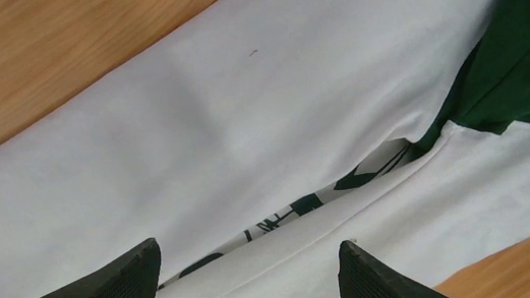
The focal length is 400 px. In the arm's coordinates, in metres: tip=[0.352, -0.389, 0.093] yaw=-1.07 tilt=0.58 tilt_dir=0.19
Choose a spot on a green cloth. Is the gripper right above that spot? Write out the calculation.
Green cloth: at (514, 77)
Going straight down, the gripper lands at: (223, 195)
Gap right in the picture ≈ 0.148 m
Gap up in the picture ≈ 0.063 m
Picture right, in the arm's axes = (cos(yaw), sin(yaw)) = (cos(-1.07), sin(-1.07)) = (0.480, -0.877)
Picture up, in the arm's axes = (-sin(yaw), cos(yaw)) = (0.877, 0.480)
Move = gap right × picture right + gap up × picture up = 0.148 × (0.480, -0.877) + 0.063 × (0.877, 0.480) = (0.126, -0.100) m
Target = tip + move = (0.352, -0.389) + (0.126, -0.100) = (0.478, -0.489) m
Length of the move = √(0.126² + (-0.100)²) = 0.161 m
Lined up (within 0.02 m)? 0.161 ≥ 0.02, so no
